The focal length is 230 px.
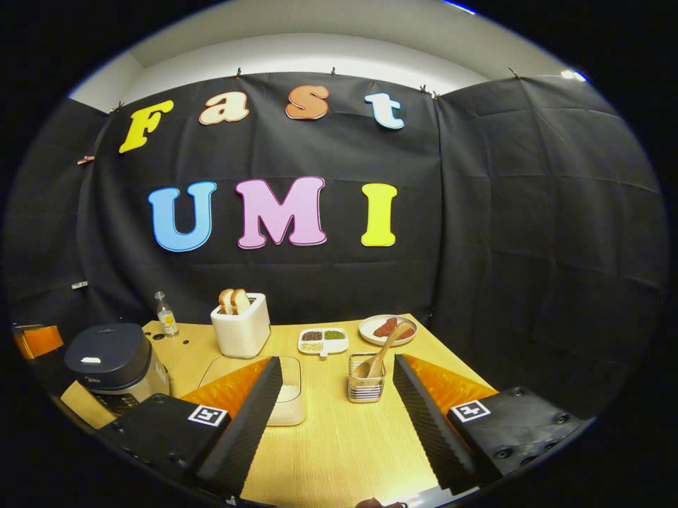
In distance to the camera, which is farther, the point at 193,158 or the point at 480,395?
the point at 193,158

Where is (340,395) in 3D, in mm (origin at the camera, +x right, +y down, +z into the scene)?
(6, 389, 447)

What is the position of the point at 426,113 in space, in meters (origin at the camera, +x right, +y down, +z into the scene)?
(0.516, -0.946, 1.007)

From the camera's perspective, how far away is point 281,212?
2.930 feet

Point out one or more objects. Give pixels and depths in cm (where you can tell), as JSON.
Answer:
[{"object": "chopstick holder", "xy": [366, 387], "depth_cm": 40.8}, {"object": "wooden spoon", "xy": [384, 347], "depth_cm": 46.1}, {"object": "rice cooker", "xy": [114, 363]}, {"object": "wooden table", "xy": [340, 444]}, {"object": "clear rice container", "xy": [289, 396]}]

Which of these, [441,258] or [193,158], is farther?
[441,258]

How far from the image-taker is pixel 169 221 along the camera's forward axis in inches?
29.67

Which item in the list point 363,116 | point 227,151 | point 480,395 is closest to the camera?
point 480,395

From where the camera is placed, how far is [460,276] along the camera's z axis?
101.4 cm

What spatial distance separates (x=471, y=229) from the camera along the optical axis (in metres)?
0.947

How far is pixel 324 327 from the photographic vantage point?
2.738ft

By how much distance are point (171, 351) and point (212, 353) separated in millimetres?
170

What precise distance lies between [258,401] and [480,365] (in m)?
1.180

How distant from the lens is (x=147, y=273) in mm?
727

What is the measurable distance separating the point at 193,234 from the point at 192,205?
140 millimetres

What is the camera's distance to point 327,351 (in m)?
0.652

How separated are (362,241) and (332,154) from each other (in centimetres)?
47.3

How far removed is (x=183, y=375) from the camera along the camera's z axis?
17.68 inches
